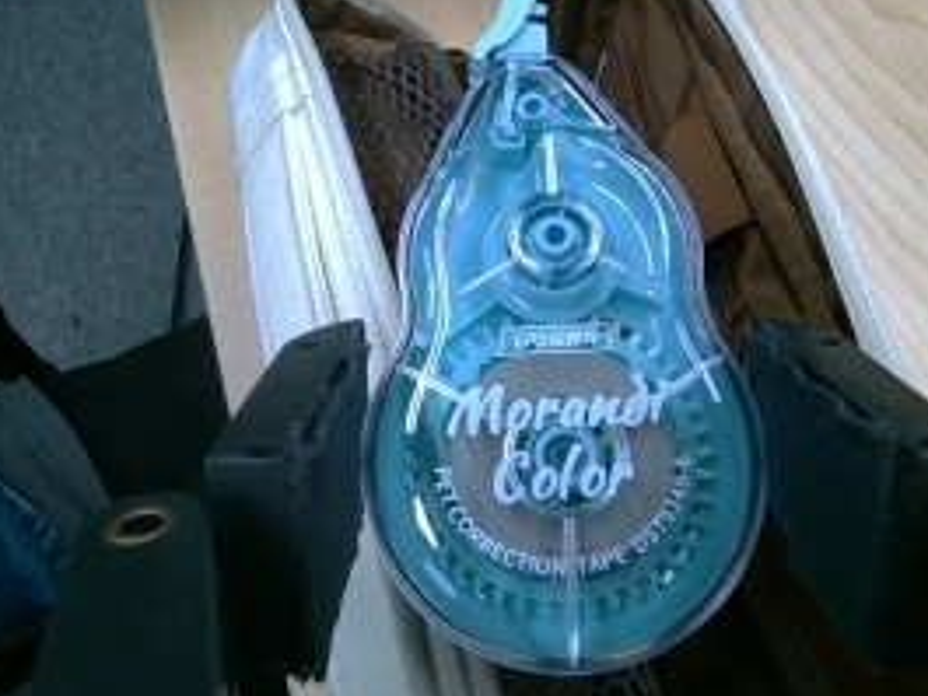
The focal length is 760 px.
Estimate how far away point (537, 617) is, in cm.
8.2
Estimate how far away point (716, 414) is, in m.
0.086
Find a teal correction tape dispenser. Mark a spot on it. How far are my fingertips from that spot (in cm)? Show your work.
Where the fingertips would meet: at (552, 362), depth ≈ 11.2 cm
Teal correction tape dispenser: at (562, 438), depth ≈ 8.4 cm
Forward = object depth - fingertip depth = 8.4 - 11.2 = -2.8 cm
Right of the fingertips ≈ -0.1 cm
Down from the fingertips ≈ 0.7 cm
Total distance = √(forward² + right² + down²) = √((-2.8)² + (-0.1)² + 0.7²) = 2.9 cm
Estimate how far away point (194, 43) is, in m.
0.267
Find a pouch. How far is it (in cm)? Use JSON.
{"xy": [306, 155], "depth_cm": 13.9}
